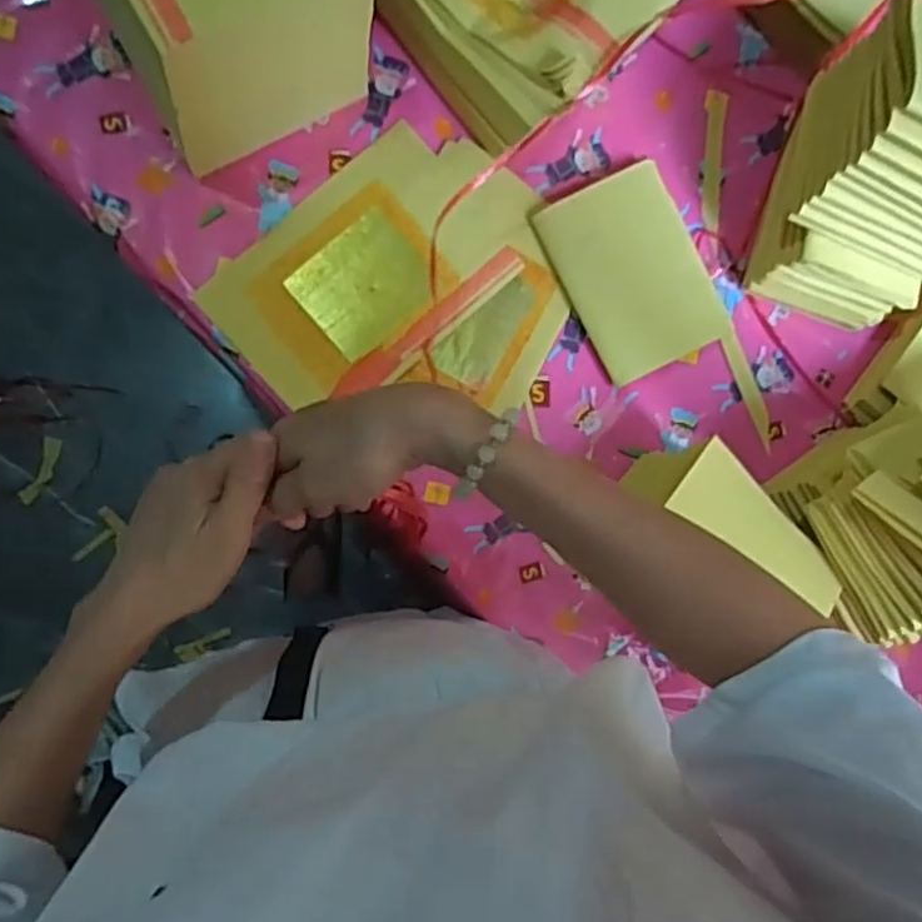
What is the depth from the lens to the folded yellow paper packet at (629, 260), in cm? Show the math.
Opposite edges: (588, 184), (676, 361)
True size across the line of sight ≈ 17.1 cm
Apparent size = sqrt((676 - 588)^2 + (361 - 184)^2) = 198 px
Focal length ≈ 760 px
Depth = focal length * true size / apparent size = 760 * 17.1 / 198 = 65.6 cm
